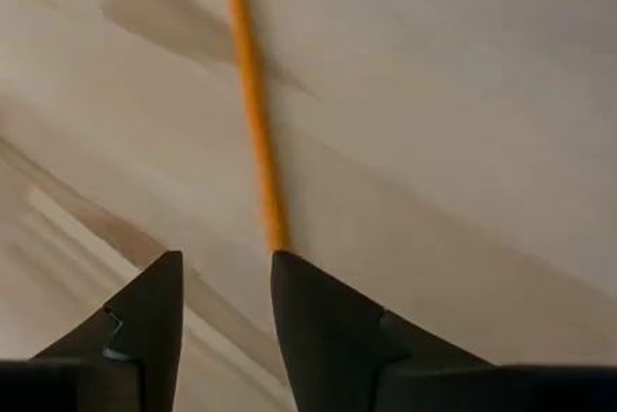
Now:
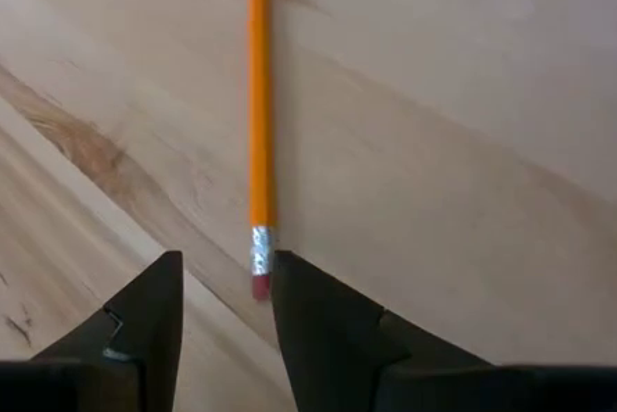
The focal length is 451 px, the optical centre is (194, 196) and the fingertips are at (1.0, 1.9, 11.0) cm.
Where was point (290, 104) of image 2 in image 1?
[294, 193]
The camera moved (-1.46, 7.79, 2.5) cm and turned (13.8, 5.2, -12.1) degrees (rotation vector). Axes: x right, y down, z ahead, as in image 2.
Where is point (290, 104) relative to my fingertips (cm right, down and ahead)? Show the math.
Match in image 1: (294, 193)
Lens distortion: small
Without the rotation = (294, 193) rotated by (-13.8, -5.2, 12.1) degrees = (241, 319)
Disparity in y = 319 - 104 = 215 px
Pixels from centre = 319 - 196 = 123 px
Depth = (focal length * move down - pixels from centre * move ahead) / disparity = (451 * 7.79 - 123 * 2.5) / 215 = (3513.29 - 307.5) / 215 = 3205.79 / 215 = 14.9 cm
Right of the camera = (x - centre x) * depth / focal length = (290 - 194) * 14.9 / 451 = 3.2 cm
Down from the camera = (y - centre y) * depth / focal length = (104 - 196) * 14.9 / 451 = -3.0 cm
From the fingertips = (right, down, depth) - fingertips = (3.2, -3.0, 14.9) - (1.0, 1.9, 11.0) = (2.2, -4.9, 3.9) cm
Between the fingers? no
